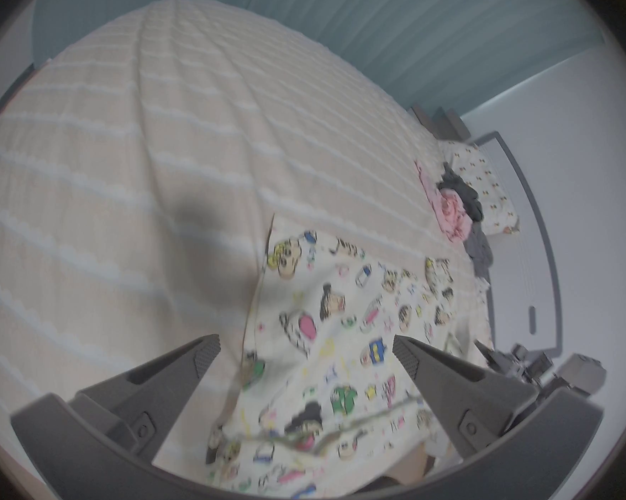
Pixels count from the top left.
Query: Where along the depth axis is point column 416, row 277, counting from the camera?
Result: 0.352 m.
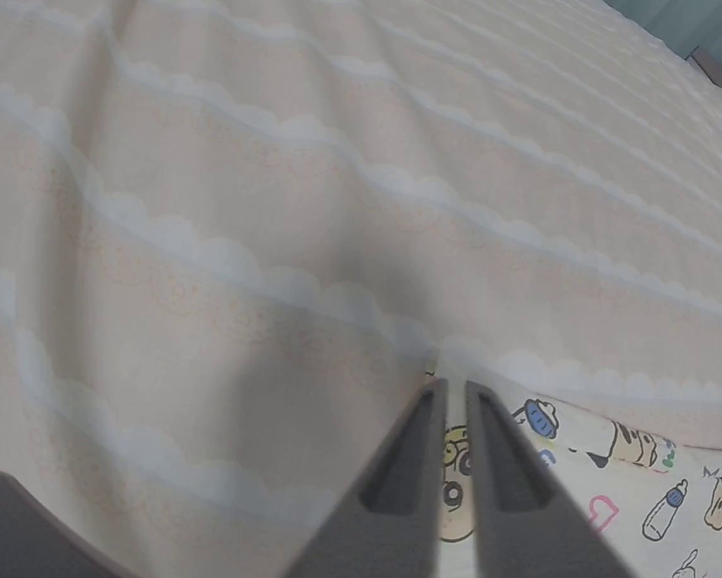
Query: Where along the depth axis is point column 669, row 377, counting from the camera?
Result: 0.150 m.
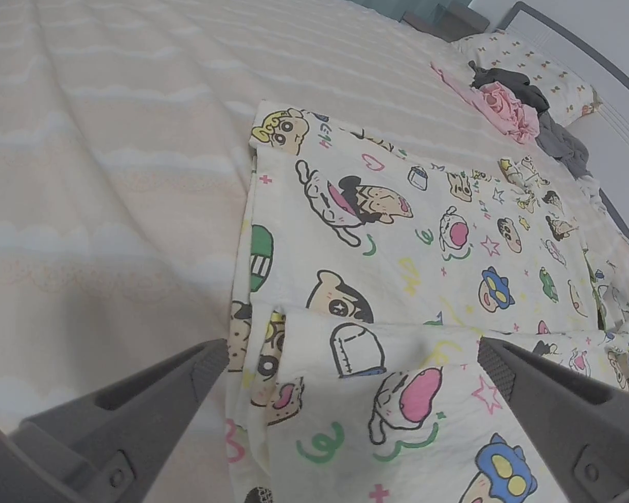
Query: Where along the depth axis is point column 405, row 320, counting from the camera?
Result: 0.151 m.
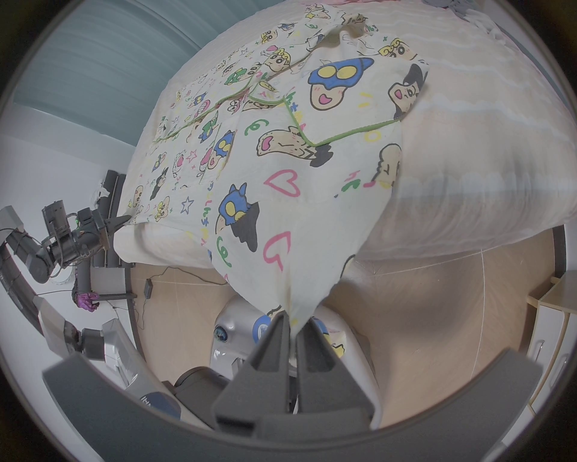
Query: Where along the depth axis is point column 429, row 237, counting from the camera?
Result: 0.103 m.
